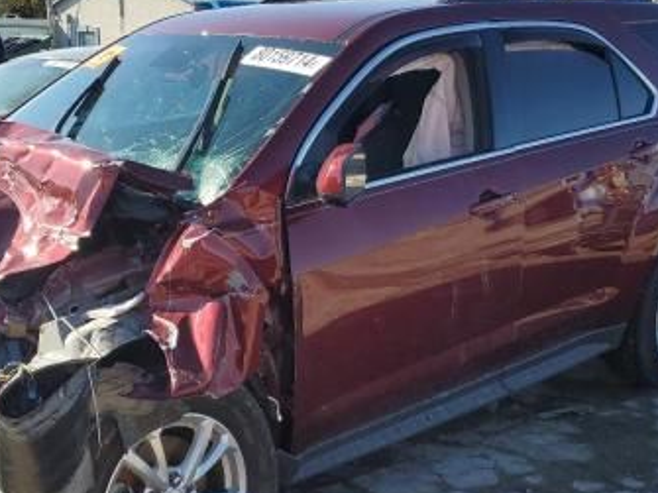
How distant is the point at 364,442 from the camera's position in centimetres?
372

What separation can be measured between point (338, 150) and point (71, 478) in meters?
1.42

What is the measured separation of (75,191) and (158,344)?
22.1 inches

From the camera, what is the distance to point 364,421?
3.76 m

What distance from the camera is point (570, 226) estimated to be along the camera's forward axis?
15.0ft

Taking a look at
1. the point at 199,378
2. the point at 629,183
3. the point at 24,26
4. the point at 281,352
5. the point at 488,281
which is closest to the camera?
the point at 199,378

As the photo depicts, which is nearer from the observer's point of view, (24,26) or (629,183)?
(629,183)

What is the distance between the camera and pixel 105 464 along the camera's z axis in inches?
114

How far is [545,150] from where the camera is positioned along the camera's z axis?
4487 millimetres

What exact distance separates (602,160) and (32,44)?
42.6 ft

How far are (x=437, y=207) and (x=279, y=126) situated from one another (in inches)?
29.2

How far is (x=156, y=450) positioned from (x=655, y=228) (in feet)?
9.88

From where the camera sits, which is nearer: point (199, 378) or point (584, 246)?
point (199, 378)

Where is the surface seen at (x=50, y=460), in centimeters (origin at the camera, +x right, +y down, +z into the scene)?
(-74, 57, 259)

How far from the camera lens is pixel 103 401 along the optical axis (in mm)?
2829

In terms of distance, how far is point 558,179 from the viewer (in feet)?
14.7

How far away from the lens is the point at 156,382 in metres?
2.91

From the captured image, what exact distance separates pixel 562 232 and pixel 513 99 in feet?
2.04

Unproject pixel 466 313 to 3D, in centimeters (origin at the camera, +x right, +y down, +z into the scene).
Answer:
(54, 27, 407)

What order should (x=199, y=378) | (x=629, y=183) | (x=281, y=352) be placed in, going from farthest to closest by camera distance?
(x=629, y=183), (x=281, y=352), (x=199, y=378)

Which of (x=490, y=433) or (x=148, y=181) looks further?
(x=490, y=433)

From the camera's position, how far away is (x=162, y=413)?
2.98 metres

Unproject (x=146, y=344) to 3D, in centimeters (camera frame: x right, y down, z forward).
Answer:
(-54, 29, 294)
